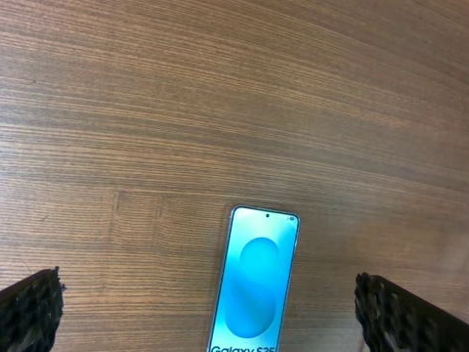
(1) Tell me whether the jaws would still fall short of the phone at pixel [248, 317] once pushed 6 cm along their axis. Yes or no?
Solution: Yes
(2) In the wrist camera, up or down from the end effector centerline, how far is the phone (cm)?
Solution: 17.3 cm down
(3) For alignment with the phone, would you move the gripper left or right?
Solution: Right
